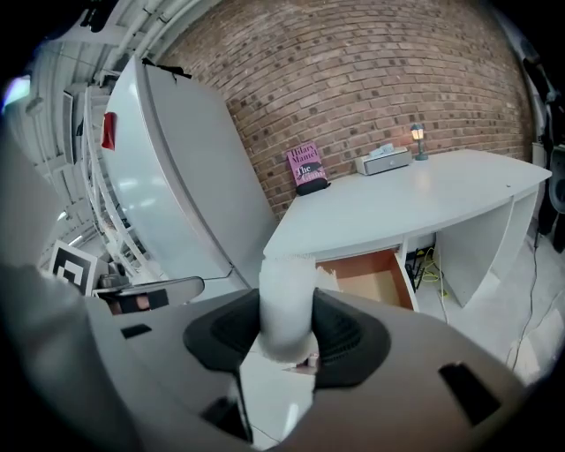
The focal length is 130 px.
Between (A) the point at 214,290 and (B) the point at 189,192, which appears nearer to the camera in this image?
(B) the point at 189,192

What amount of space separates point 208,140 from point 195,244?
0.395 metres

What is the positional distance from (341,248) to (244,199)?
1.552 feet

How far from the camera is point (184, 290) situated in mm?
131

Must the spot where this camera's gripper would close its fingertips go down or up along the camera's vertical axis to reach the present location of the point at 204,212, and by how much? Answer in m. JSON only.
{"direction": "up", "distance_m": 0.091}

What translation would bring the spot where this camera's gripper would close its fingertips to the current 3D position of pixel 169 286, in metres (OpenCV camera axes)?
(-0.121, 0.016, 0.008)

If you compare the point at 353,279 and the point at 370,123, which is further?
the point at 370,123

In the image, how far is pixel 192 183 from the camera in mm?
335

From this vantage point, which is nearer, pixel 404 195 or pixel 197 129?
pixel 404 195

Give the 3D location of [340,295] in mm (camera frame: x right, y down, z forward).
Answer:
(41, 52, 89)

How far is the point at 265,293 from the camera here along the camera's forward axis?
0.098 m

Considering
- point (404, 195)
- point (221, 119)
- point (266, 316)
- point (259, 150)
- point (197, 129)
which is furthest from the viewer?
point (259, 150)

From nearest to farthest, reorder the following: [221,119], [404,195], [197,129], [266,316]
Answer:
1. [266,316]
2. [404,195]
3. [197,129]
4. [221,119]

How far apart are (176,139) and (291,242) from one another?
17.67 inches

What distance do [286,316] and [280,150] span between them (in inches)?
31.29

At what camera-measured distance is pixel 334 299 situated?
82mm

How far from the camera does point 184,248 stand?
14.09 inches

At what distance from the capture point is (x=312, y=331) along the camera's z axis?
0.096 meters

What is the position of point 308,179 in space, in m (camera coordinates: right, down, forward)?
(0.124, -0.237, 0.670)

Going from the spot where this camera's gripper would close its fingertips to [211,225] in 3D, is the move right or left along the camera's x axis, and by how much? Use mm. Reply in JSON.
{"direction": "left", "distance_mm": 215}

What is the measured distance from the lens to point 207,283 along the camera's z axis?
1.385ft

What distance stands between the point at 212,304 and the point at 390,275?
0.499 m

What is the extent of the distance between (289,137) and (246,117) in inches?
11.32

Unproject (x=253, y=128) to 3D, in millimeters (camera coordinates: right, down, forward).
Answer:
(-181, -567, 674)

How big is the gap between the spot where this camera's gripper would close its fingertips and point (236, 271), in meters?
0.367

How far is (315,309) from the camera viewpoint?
0.311 feet

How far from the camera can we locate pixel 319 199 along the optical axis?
1.707 ft
